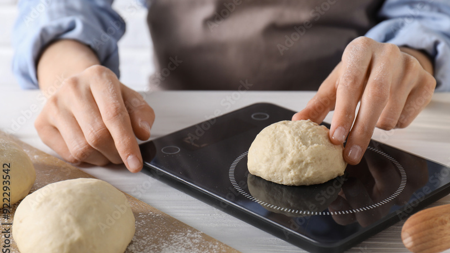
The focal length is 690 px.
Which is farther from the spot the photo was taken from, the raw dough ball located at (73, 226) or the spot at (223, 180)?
The spot at (223, 180), I'd say.

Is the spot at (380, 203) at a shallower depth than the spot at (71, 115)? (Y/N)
Y

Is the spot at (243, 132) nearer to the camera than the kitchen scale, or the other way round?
Closer: the kitchen scale

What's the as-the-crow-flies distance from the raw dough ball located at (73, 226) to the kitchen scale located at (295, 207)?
Somewhere around 0.156 metres.

